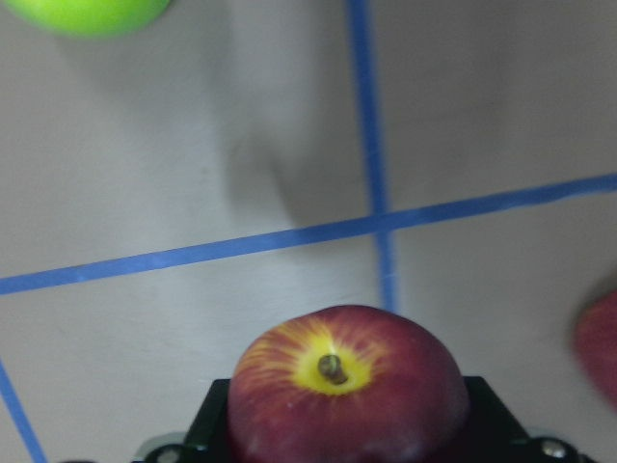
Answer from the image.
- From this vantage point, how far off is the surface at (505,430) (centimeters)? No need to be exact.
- About 12 cm.
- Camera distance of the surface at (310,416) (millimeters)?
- About 113 mm.
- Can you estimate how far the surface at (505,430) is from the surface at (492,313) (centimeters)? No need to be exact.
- About 15 cm.
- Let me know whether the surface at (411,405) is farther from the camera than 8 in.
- No.
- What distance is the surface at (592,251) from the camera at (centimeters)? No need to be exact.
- About 25 cm.
